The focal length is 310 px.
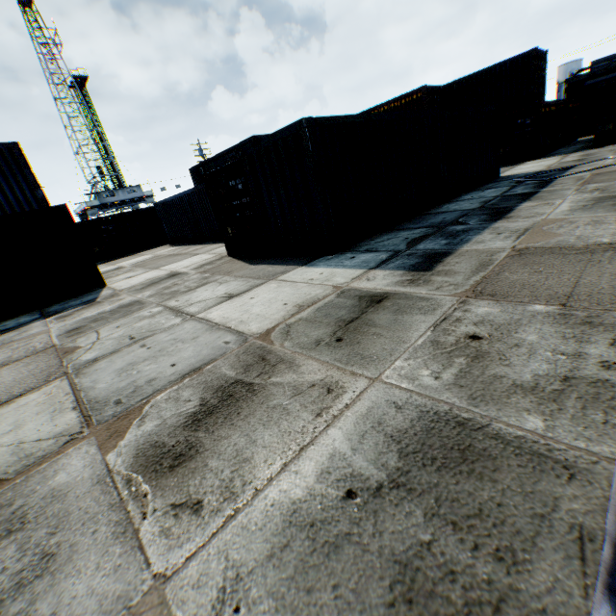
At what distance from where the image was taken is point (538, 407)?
6.82 feet

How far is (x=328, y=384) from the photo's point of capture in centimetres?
285

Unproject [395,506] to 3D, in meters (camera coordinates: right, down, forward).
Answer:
(0.48, 1.09, 1.70)

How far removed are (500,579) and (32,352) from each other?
762 cm

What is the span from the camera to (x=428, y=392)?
245cm

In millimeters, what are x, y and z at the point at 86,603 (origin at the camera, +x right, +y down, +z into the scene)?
(-1155, 1541, 1604)

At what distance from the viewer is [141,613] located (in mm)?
1507

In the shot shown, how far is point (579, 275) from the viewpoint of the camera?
3668 mm

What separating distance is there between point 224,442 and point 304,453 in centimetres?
71

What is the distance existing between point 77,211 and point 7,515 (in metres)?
67.3

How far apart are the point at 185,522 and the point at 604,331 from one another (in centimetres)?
356

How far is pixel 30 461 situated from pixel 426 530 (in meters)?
3.39

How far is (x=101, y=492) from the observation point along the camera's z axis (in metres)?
2.28

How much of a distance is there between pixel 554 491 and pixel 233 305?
5.00 m

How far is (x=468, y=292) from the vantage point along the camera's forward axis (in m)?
3.96

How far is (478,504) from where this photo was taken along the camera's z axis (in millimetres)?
1607

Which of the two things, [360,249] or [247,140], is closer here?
[360,249]

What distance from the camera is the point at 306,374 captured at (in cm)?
307

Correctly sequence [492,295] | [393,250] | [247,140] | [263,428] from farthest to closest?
1. [247,140]
2. [393,250]
3. [492,295]
4. [263,428]

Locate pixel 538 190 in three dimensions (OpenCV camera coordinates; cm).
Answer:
(692, -354, 925)

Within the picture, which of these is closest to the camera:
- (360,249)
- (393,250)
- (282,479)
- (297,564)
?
(297,564)
